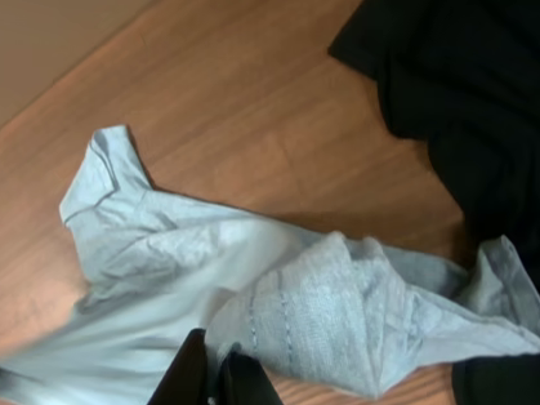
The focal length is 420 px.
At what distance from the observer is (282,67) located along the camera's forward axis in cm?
52.7

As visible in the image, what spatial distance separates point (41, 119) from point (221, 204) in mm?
362

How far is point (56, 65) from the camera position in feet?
2.01

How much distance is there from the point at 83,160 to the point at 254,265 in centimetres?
31.6

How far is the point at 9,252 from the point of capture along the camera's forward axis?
62.0 cm

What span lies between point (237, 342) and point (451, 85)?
44.2cm

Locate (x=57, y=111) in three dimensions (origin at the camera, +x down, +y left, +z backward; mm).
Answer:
(-147, 343, -633)

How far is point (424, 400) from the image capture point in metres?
0.43

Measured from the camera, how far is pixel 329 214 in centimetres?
48.2

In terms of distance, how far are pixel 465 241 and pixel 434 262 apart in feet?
0.12

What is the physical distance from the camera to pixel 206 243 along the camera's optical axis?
1.693 ft

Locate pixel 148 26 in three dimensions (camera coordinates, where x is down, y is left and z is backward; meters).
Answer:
(-0.264, 0.182, -0.602)

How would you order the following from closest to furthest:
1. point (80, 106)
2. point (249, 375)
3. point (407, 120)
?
point (249, 375)
point (407, 120)
point (80, 106)

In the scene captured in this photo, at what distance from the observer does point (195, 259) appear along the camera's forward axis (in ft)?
1.71

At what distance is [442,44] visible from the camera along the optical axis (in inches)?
18.26

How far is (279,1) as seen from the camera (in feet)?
1.78

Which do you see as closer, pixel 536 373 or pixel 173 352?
pixel 536 373

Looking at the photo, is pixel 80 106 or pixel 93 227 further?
pixel 80 106

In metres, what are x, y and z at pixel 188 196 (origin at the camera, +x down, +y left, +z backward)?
(-0.008, 0.107, -0.539)

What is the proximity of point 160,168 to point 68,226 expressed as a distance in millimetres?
173

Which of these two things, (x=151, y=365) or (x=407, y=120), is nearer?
(x=407, y=120)

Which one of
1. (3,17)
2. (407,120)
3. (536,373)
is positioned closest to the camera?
(536,373)

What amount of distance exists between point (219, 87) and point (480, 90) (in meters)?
0.30
